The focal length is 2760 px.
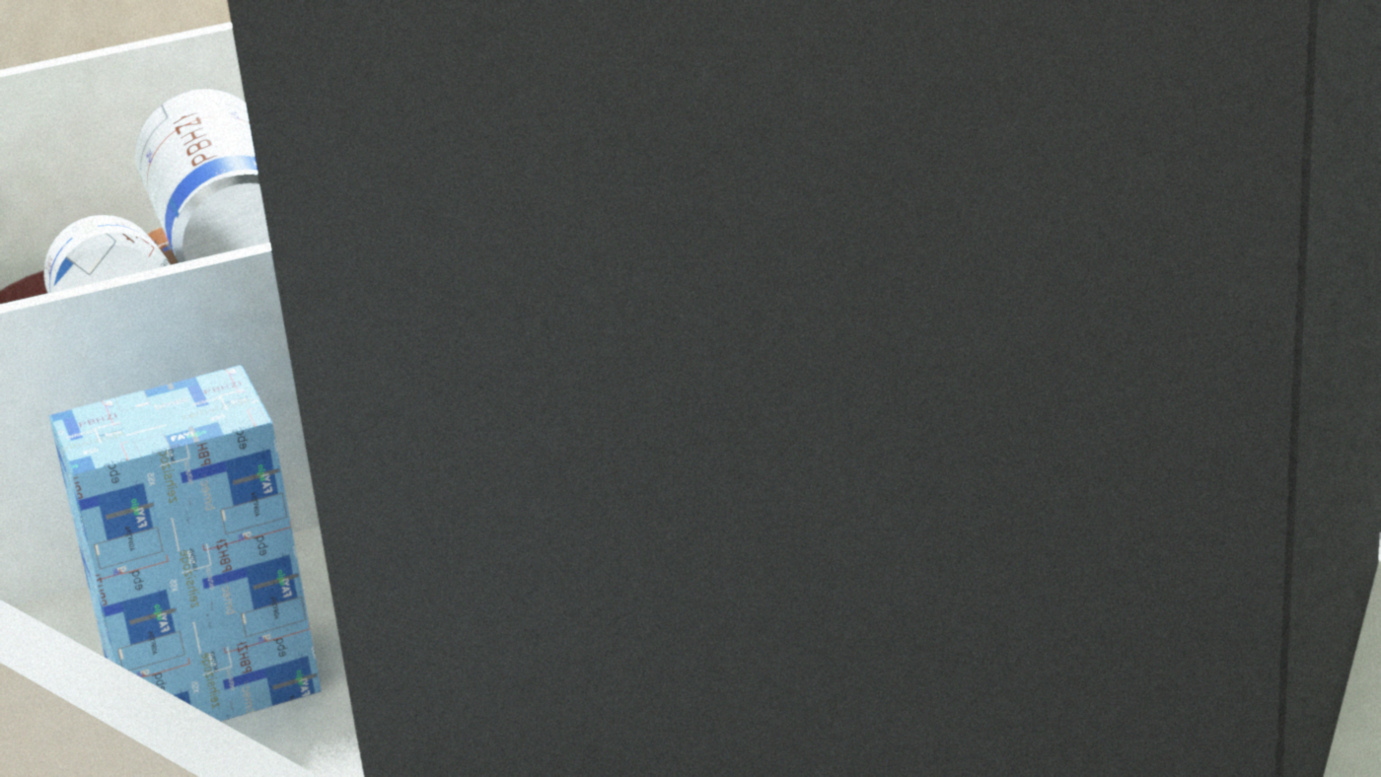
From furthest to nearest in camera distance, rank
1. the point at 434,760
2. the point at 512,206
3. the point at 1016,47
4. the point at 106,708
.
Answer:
the point at 434,760 > the point at 512,206 > the point at 1016,47 > the point at 106,708

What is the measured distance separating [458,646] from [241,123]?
16.72 inches

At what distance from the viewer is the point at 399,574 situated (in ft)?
3.942

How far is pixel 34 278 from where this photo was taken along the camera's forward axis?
1.653 m

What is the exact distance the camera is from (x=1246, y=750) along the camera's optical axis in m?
1.092

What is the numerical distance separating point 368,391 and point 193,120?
410 millimetres

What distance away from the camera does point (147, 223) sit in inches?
66.61

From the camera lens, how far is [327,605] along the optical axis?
142.5cm

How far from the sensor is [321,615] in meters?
1.418

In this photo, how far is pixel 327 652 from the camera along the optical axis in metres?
1.391

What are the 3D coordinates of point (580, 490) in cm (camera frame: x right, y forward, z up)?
(-4.6, 114.1, -4.2)

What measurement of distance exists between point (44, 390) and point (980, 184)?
590 millimetres

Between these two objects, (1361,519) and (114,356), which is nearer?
(1361,519)

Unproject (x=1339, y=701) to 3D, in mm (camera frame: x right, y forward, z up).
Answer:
(301, 1278, -145)

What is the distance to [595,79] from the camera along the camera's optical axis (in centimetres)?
103.5

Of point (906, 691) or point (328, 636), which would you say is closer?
point (906, 691)

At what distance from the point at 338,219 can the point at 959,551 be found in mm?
282

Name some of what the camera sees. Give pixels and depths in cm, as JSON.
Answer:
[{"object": "box", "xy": [190, 542], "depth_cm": 129.4}]
